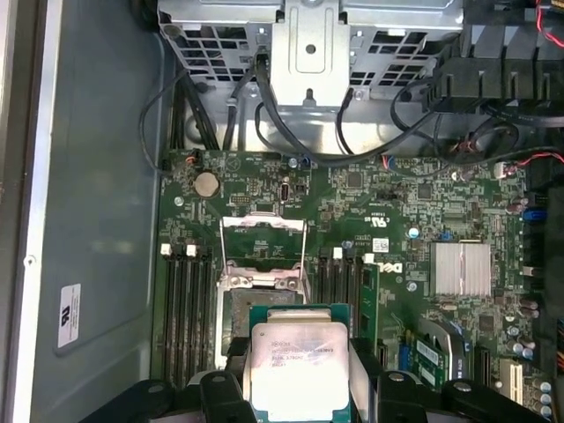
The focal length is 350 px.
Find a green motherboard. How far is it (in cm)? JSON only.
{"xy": [376, 222], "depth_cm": 28.8}
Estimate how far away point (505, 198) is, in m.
0.29
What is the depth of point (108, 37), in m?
0.20
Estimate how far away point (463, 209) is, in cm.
28.7
